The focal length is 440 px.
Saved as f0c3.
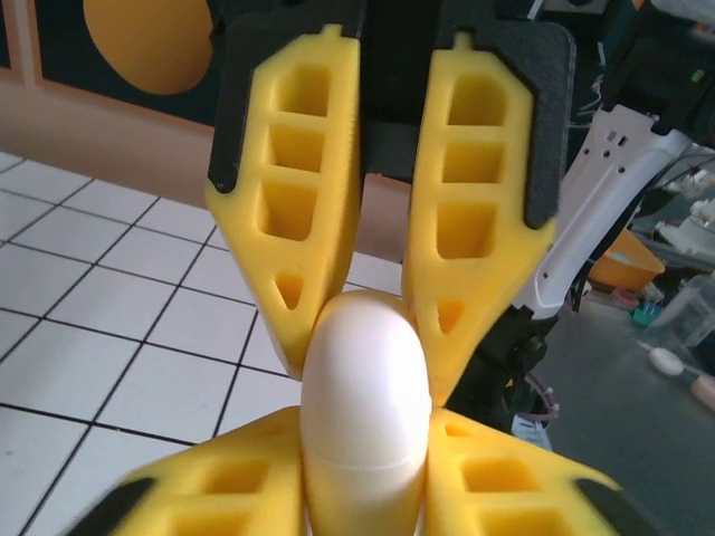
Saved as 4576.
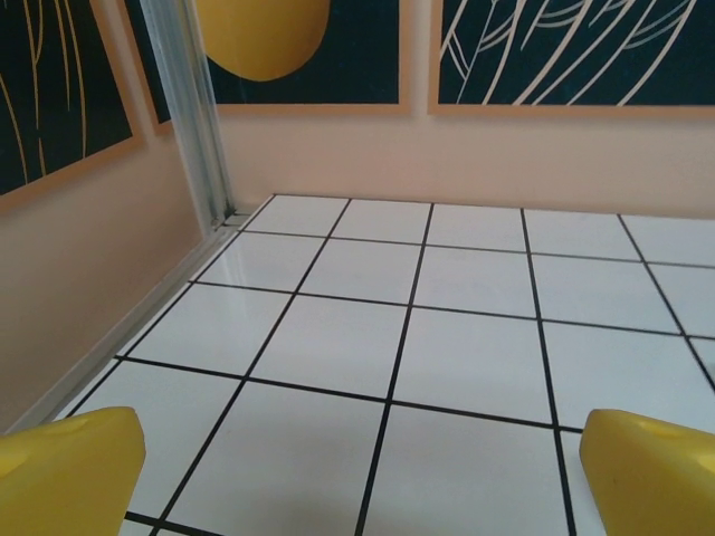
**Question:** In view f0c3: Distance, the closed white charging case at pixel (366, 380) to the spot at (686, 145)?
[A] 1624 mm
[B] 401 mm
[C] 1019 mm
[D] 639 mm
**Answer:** [B]

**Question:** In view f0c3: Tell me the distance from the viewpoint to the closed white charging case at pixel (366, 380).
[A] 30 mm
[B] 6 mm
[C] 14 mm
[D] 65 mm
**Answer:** [D]

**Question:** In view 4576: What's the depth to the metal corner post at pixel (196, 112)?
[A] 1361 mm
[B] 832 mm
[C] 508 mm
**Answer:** [C]

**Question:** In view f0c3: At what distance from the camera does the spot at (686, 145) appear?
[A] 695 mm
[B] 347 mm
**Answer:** [B]

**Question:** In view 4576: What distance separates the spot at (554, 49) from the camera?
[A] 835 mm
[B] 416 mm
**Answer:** [B]

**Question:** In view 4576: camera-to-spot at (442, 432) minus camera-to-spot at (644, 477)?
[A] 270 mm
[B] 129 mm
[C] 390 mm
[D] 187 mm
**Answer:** [D]

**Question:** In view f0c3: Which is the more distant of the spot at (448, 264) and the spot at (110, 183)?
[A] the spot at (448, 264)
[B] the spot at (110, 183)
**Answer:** [B]

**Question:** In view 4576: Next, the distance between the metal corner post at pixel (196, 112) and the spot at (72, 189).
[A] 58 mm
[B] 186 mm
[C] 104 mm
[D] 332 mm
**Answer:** [B]

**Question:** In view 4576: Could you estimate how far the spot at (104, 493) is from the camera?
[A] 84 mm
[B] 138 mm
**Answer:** [A]

